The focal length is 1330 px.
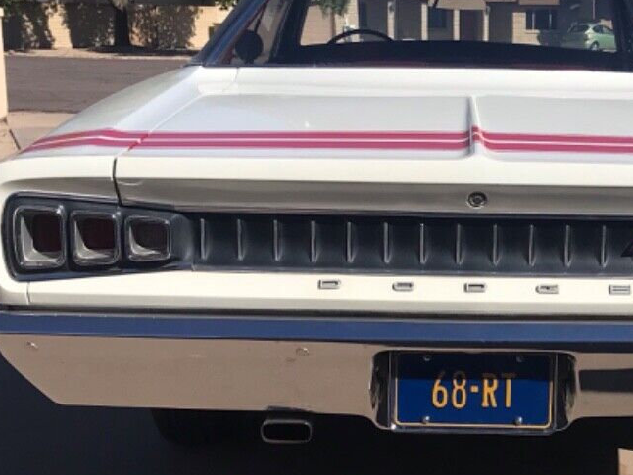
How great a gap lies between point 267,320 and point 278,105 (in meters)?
0.93

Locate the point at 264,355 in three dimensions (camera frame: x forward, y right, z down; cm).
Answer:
(299, -12, 26)

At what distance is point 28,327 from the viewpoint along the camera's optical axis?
9.99 ft

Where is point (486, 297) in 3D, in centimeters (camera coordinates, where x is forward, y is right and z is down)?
(294, 38, 13)

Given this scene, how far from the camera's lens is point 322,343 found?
9.68 ft

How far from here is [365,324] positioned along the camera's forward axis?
9.73ft

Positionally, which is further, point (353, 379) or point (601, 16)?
point (601, 16)

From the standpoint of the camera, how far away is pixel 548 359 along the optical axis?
117 inches

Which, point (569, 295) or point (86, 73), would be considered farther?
point (86, 73)

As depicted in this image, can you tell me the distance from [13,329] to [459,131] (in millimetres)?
1136

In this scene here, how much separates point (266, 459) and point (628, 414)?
68.7 inches

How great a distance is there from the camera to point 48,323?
3.04 metres

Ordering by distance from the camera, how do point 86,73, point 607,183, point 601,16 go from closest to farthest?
point 607,183 < point 601,16 < point 86,73

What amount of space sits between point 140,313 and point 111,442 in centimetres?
178

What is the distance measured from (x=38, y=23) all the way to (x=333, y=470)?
49069 mm

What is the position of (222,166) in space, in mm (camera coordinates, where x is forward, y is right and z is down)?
(2999, -204, -155)

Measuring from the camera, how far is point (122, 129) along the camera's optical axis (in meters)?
3.34

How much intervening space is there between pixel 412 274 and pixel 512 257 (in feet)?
0.77

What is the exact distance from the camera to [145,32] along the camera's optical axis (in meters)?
52.9

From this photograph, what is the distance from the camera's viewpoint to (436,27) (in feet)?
15.8

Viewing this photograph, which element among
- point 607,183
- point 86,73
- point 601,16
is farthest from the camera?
point 86,73

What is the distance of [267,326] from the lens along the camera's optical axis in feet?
9.76
